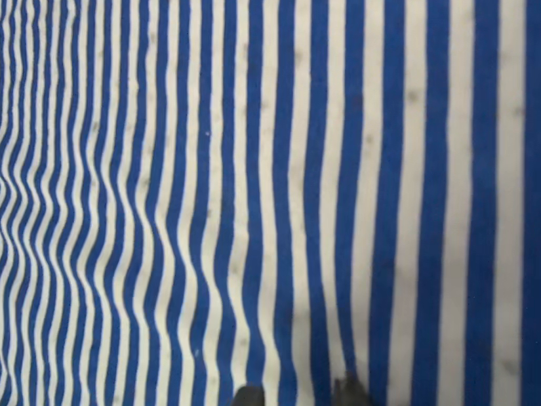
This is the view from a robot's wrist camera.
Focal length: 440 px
What's the range from the camera to the surface at 249,6?
(a) 5.7 centimetres
(b) 11.5 centimetres
(c) 23.0 centimetres
b
So how far away from us is the surface at 526,324 in this picture?
(a) 8.0 centimetres
(b) 15.4 centimetres
a
The surface at 48,7 and the surface at 249,6: distance?
(a) 3.3 centimetres
(b) 10.2 centimetres
(c) 1.9 centimetres
(d) 5.8 centimetres
b
